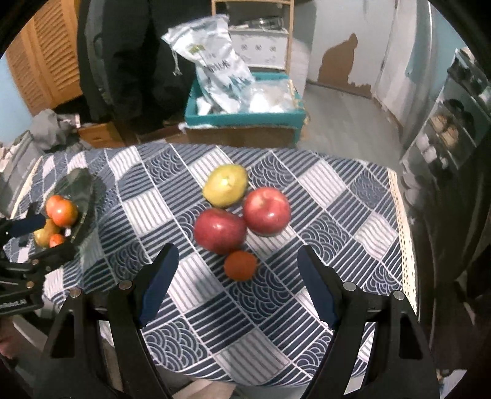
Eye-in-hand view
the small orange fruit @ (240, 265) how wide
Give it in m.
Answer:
0.045 m
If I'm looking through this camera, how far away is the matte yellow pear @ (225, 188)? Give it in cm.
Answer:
Somewhere near 27.8 cm.
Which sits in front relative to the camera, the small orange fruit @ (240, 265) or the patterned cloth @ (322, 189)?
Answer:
That would be the small orange fruit.
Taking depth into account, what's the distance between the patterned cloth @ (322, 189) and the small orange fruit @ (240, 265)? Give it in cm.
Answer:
Just about 20.5 cm.
